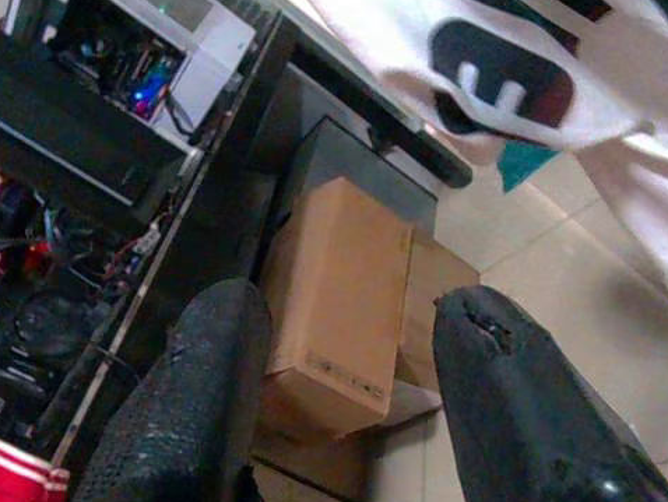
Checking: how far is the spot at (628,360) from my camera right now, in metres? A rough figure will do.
0.92

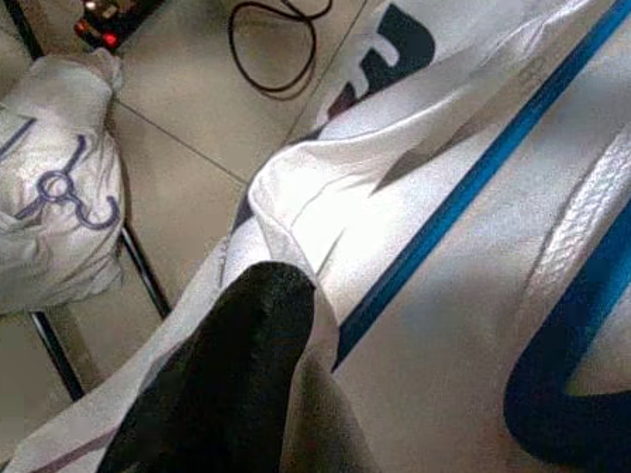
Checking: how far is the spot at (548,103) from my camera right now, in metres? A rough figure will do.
0.14

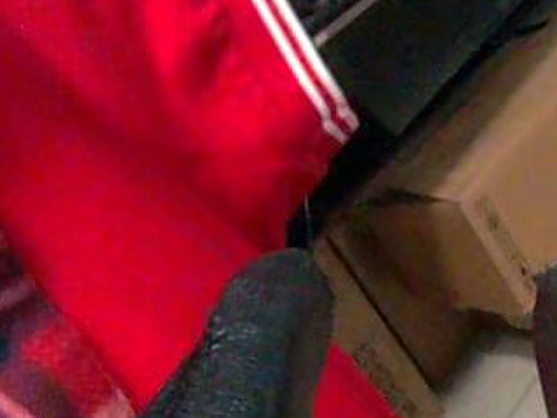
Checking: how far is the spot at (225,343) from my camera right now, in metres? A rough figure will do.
0.07

